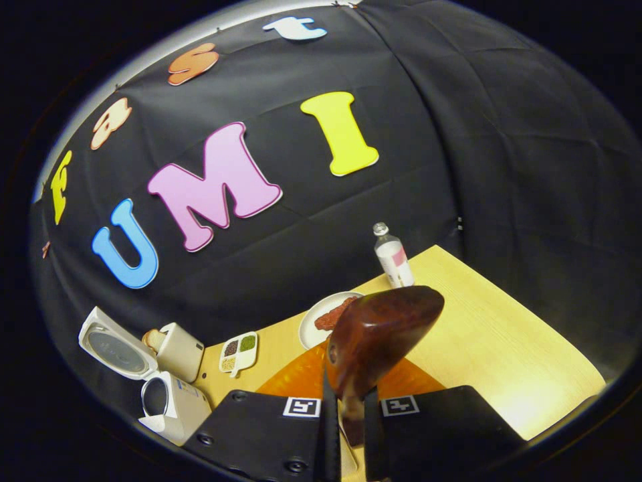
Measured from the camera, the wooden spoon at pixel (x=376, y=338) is 58 millimeters away.
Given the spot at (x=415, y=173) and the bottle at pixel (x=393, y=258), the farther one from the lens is the spot at (x=415, y=173).
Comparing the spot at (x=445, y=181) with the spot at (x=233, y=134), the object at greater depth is the spot at (x=445, y=181).
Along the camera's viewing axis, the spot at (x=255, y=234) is 603 millimeters out.
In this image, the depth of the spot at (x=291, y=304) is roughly 701 millimeters.
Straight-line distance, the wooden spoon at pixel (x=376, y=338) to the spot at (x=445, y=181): 803 millimeters.
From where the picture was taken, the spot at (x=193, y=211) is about 542 millimeters away.
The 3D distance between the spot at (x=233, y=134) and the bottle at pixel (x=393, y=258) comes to 558 millimeters.
